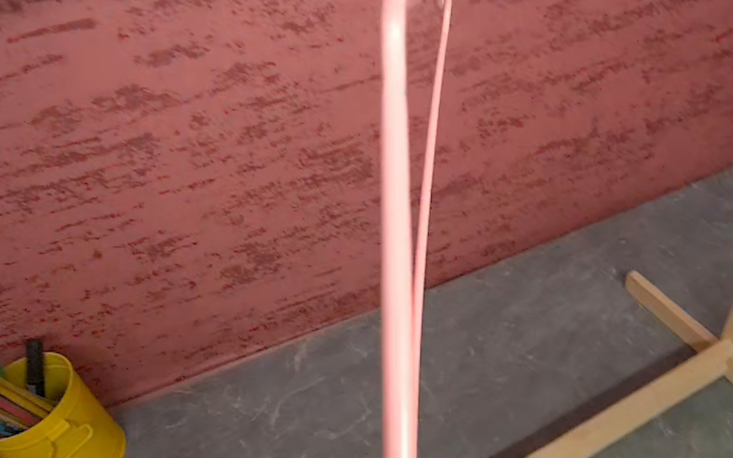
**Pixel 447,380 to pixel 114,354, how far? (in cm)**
37.1 cm

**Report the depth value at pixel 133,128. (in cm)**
51.5 cm

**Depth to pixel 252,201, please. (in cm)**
58.9 cm

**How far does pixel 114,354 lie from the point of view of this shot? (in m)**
0.647 m

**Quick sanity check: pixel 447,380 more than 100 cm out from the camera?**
no

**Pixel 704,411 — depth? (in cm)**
53.0 cm

